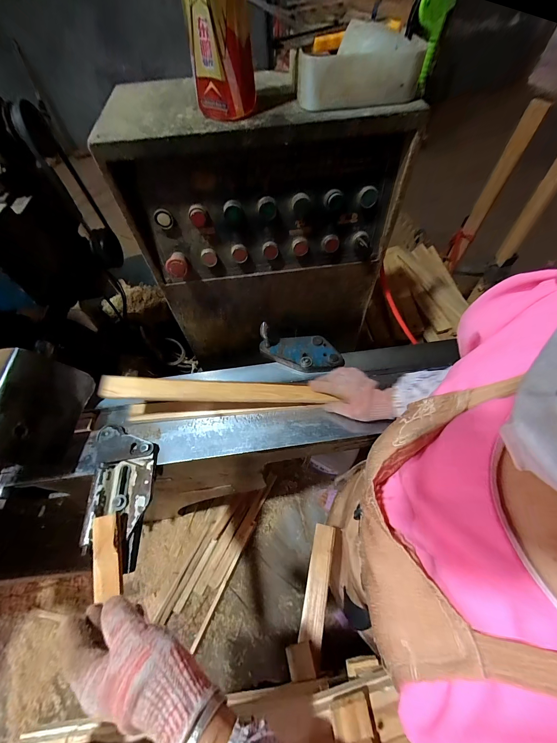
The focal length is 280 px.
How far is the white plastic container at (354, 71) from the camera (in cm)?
38.2
